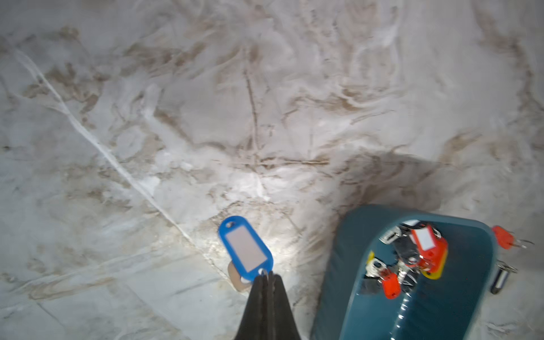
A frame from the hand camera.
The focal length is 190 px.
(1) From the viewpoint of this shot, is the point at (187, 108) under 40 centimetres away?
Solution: Yes
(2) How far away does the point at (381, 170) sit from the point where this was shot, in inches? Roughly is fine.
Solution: Roughly 9 inches
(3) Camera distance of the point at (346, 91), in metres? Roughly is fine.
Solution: Roughly 0.20 metres
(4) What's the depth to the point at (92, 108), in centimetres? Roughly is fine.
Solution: Roughly 16 centimetres
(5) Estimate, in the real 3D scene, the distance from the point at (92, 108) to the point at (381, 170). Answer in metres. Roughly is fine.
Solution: Roughly 0.30 metres
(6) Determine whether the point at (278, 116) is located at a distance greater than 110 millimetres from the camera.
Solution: Yes
